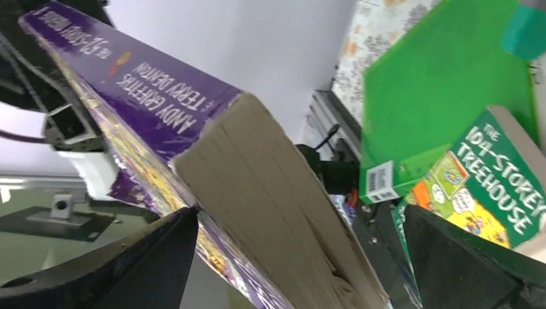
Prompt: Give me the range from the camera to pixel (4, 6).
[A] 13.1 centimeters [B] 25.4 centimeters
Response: [B] 25.4 centimeters

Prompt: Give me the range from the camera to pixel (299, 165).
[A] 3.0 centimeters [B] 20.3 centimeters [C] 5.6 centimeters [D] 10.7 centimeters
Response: [D] 10.7 centimeters

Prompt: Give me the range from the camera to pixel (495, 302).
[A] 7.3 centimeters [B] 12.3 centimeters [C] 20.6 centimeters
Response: [A] 7.3 centimeters

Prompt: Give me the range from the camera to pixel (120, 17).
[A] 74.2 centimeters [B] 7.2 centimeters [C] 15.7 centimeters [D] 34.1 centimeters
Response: [A] 74.2 centimeters

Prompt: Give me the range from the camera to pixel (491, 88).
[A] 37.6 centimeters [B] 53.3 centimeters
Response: [A] 37.6 centimeters

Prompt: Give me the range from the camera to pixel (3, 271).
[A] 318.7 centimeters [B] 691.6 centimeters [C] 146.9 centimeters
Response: [A] 318.7 centimeters

